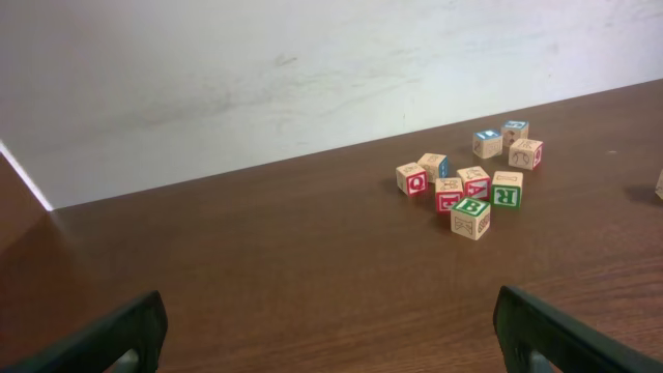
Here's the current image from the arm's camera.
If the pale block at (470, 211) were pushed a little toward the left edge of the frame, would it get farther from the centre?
no
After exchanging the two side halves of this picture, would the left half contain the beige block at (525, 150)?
yes
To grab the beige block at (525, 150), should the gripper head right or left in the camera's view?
right
